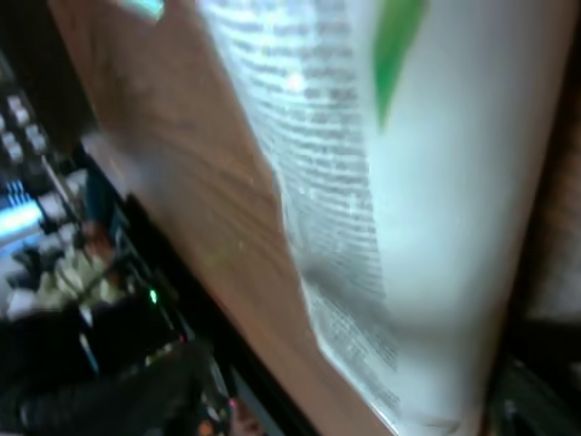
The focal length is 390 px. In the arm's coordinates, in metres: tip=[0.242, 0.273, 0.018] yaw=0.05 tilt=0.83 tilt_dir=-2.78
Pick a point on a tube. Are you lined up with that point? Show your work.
Tube: at (448, 182)
Going straight down, the gripper lands at: (362, 345)
Offset right in the picture ≈ 0.015 m
Offset up in the picture ≈ 0.053 m
Picture right, in the arm's axes = (cos(yaw), sin(yaw)) = (cos(0.05), sin(0.05)) = (0.999, 0.050)
Picture up, in the arm's axes = (-sin(yaw), cos(yaw)) = (-0.050, 0.999)
Move = offset right × picture right + offset up × picture up = 0.015 × (0.999, 0.050) + 0.053 × (-0.050, 0.999) = (0.012, 0.054) m
Target = tip + move = (0.242, 0.273) + (0.012, 0.054) = (0.254, 0.327) m
Length of the move = √(0.012² + 0.054²) = 0.055 m
Lined up (within 0.02 m)? 0.055 ≥ 0.02, so no
